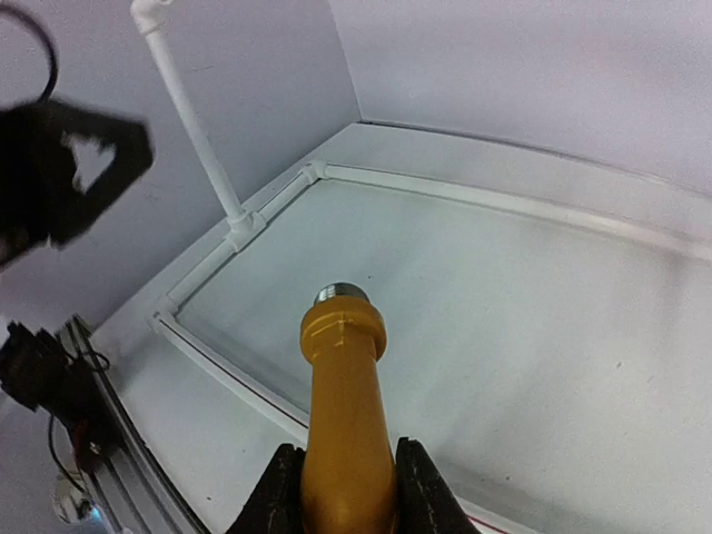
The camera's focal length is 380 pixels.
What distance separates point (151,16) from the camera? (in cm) 34.6 cm.
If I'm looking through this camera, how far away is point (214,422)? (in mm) 375 mm.
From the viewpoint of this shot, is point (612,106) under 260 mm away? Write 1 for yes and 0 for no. 0
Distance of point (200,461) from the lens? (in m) 0.343 m.
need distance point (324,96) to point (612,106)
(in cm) 59.7 cm.
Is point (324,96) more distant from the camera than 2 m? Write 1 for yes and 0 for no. 0
